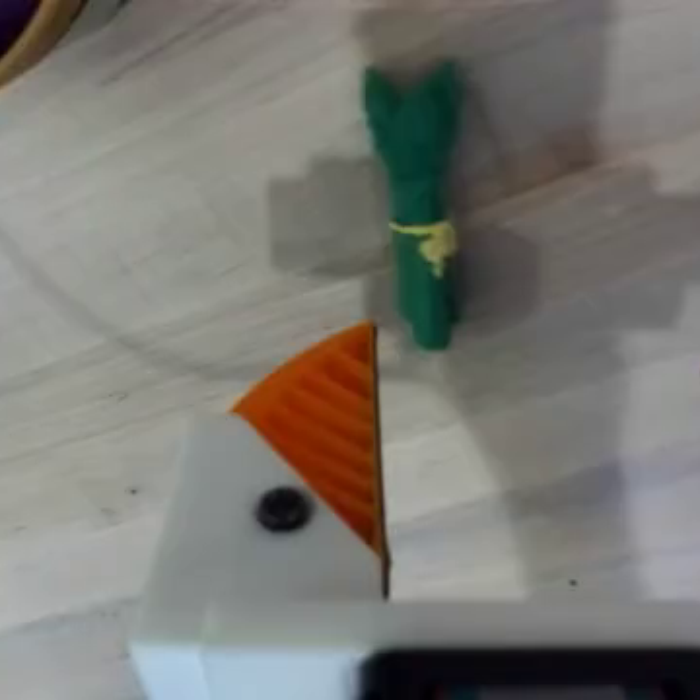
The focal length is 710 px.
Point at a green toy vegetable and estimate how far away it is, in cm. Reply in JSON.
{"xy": [413, 115], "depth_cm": 24.4}
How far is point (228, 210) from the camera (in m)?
0.276
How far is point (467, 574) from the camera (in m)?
0.339
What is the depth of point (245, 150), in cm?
26.7
